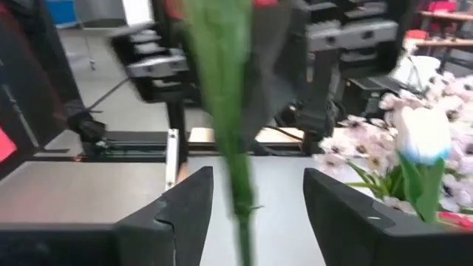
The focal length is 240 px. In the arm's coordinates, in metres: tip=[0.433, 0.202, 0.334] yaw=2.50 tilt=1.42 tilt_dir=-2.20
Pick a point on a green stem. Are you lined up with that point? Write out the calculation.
Green stem: at (233, 148)
Where the gripper would land if it went straight down: (260, 174)
Offset right in the picture ≈ -0.011 m
Offset up in the picture ≈ -0.011 m, after correcting for the viewing angle (in raw pixels, the point is above the landing spot)
Picture right, in the arm's axes = (cos(yaw), sin(yaw)) = (cos(2.50), sin(2.50)) = (-0.801, 0.598)
Picture up, in the arm's axes = (-sin(yaw), cos(yaw)) = (-0.598, -0.801)
Move = offset right · picture right + offset up · picture up = -0.011 · (-0.801, 0.598) + (-0.011) · (-0.598, -0.801) = (0.015, 0.002) m
Target = tip + move = (0.433, 0.202) + (0.015, 0.002) = (0.448, 0.204) m
Length of the move = √(0.015² + 0.002²) = 0.015 m
Lined up (within 0.02 m)? 0.015 < 0.02, so yes
